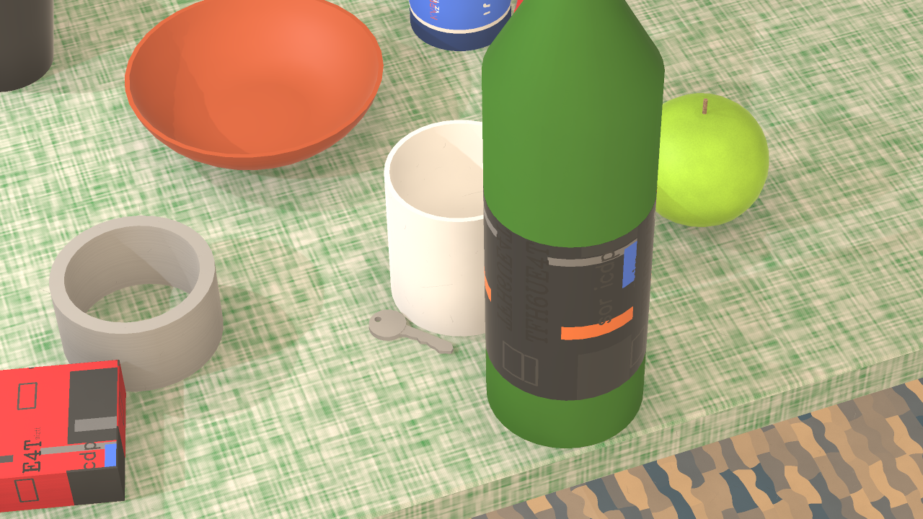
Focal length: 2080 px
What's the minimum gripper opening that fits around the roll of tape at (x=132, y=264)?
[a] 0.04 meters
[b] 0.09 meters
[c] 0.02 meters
b
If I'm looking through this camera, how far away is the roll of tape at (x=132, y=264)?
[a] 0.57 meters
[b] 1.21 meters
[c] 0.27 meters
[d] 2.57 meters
b
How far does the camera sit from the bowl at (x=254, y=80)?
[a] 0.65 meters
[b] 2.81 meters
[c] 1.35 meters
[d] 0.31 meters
c
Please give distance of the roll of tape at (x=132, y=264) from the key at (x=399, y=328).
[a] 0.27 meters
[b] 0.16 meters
b
